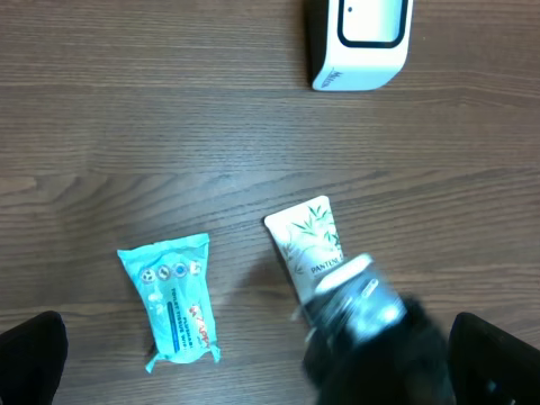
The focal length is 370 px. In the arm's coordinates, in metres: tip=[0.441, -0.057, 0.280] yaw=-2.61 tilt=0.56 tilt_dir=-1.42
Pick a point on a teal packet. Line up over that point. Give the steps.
Teal packet: at (165, 264)
Going straight down, the gripper lands at: (188, 253)
Offset right in the image: about -0.021 m
Offset up in the image: about -0.010 m
Image right, in the arm's axes = (cos(yaw), sin(yaw)) = (cos(-2.61), sin(-2.61)) = (-0.862, -0.507)
Image up, in the arm's axes = (-sin(yaw), cos(yaw)) = (0.507, -0.862)
Move = offset right * image right + offset up * image up = -0.021 * (-0.862, -0.507) + (-0.010) * (0.507, -0.862) = (0.013, 0.019) m
Goal = tip + move = (0.441, -0.057) + (0.013, 0.019) = (0.454, -0.038) m
Distance to move = sqrt(0.013^2 + 0.019^2) = 0.023 m
Lined up to begin with (within 0.02 m)? 0.023 >= 0.02, so no
